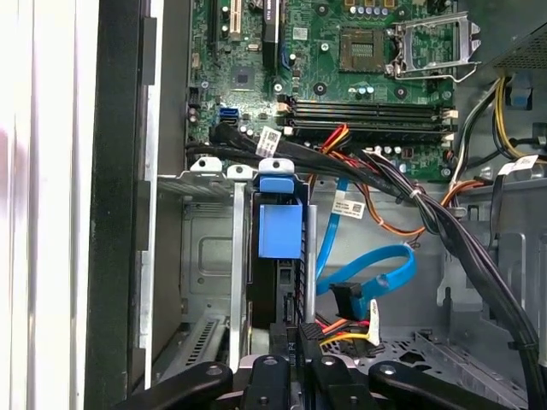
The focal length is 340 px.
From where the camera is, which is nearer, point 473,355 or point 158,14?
point 158,14

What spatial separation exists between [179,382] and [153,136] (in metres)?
0.105

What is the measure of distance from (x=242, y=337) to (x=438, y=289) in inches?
6.97

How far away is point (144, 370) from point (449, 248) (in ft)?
0.673

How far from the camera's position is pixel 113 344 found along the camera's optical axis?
146 mm

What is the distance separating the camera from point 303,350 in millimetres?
129

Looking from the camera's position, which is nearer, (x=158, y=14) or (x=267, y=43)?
(x=158, y=14)

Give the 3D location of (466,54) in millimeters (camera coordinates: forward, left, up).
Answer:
(290, -168, 134)

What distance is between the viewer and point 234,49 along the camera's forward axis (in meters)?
0.309

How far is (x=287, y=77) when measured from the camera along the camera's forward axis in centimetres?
31.0

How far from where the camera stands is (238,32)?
29.4 cm

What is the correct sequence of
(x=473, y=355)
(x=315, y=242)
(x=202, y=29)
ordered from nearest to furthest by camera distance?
1. (x=315, y=242)
2. (x=473, y=355)
3. (x=202, y=29)

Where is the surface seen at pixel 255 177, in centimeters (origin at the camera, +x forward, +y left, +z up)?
(16.9, 0.8, 1.6)

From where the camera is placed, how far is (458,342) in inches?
11.88

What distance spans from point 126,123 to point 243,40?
20.3 centimetres

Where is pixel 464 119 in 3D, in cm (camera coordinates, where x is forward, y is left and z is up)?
(32.1, -18.4, 8.6)

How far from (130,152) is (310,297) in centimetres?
11.2

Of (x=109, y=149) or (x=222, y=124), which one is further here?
(x=222, y=124)

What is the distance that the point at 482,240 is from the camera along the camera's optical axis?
0.254 meters

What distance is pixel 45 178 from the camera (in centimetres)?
32.1

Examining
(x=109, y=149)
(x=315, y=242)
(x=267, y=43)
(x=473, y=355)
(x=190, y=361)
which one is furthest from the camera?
(x=473, y=355)

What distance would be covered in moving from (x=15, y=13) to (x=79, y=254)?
0.782ft

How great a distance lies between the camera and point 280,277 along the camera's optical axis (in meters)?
0.171
